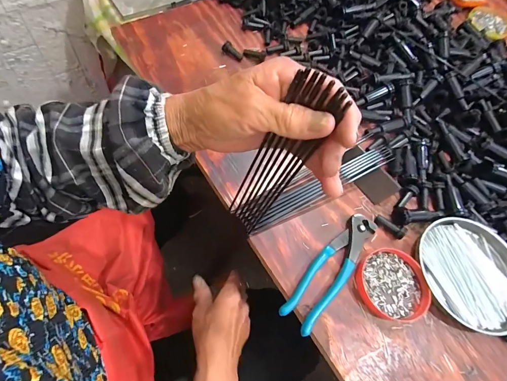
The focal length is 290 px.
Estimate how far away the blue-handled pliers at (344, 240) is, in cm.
35.2
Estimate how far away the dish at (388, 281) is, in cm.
34.9
